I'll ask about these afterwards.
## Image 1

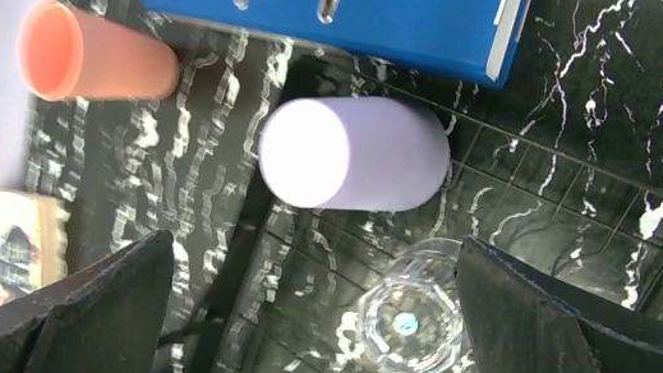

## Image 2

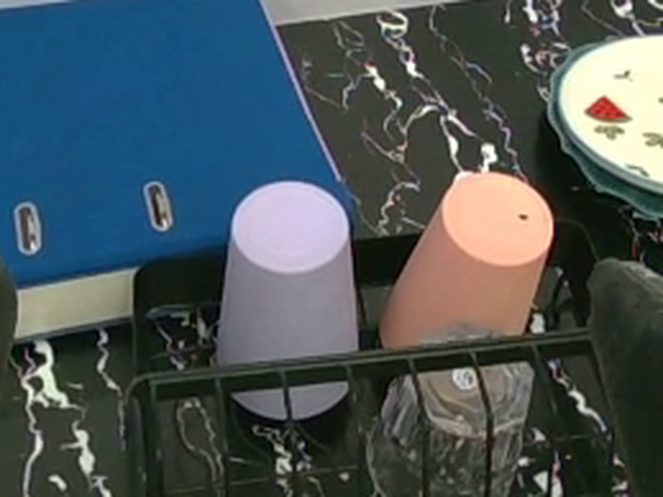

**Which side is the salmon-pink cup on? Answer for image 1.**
Left.

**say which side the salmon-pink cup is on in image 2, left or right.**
Right.

